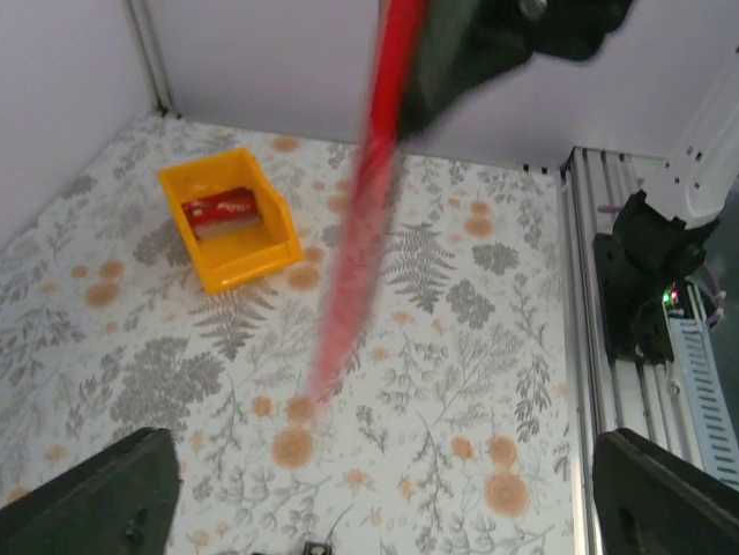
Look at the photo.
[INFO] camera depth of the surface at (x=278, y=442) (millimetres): 483
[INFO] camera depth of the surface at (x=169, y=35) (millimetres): 818
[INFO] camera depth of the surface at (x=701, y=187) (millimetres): 457
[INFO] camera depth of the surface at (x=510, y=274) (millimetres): 634
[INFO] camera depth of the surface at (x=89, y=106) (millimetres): 743
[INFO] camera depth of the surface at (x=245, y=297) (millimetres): 599
